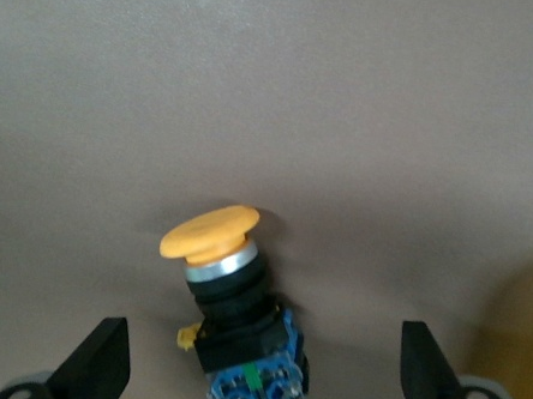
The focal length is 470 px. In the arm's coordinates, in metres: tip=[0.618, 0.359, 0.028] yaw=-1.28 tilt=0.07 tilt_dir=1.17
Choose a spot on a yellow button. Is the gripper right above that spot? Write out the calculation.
Yellow button: pixel (234, 330)
Where the gripper would land: (270, 329)
Error right in the image: about -0.013 m
Error up in the image: about 0.001 m
Image right, in the arm's axes = (cos(yaw), sin(yaw)) = (cos(-1.28), sin(-1.28)) = (0.287, -0.958)
Image up, in the arm's axes = (-sin(yaw), cos(yaw)) = (0.958, 0.287)
Move = error right * image right + error up * image up = -0.013 * (0.287, -0.958) + 0.001 * (0.958, 0.287) = (-0.003, 0.013) m
Goal = tip + move = (0.618, 0.359) + (-0.003, 0.013) = (0.615, 0.372) m
Distance to move = sqrt((-0.003)^2 + 0.013^2) = 0.013 m
Lined up (within 0.02 m)? 0.013 < 0.02, so yes
